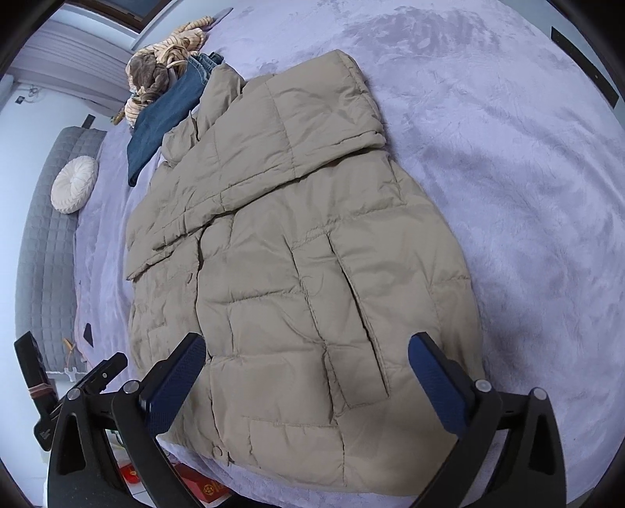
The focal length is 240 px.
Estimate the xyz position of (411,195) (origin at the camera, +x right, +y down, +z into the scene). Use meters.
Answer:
(0.087, -0.059, 0.178)

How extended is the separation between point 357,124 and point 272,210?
122 millimetres

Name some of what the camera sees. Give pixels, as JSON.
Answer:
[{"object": "grey headboard", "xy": [42, 250]}]

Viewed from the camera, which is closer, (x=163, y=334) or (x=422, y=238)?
(x=422, y=238)

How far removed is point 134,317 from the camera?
39.0cm

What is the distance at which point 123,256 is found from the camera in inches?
19.52

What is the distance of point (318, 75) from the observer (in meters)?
0.215

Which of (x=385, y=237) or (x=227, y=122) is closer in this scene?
(x=385, y=237)

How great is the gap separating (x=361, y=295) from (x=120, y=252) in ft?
2.038

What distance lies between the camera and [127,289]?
0.464 m

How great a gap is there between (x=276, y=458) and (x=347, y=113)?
357mm

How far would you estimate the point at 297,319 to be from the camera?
0.198 metres

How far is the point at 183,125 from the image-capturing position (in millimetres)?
358

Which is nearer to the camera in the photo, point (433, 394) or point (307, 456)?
point (433, 394)

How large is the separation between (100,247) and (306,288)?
2.916ft

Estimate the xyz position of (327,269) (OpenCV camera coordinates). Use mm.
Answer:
(18, 3, 200)

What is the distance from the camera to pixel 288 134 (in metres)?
0.229

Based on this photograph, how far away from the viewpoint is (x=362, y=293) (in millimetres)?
183
